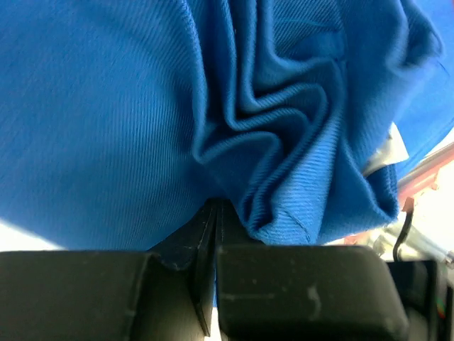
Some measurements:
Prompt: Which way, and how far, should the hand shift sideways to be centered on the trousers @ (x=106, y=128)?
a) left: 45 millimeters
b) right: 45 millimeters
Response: a

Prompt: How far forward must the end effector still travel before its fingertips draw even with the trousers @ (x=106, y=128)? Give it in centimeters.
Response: 0.5 centimeters

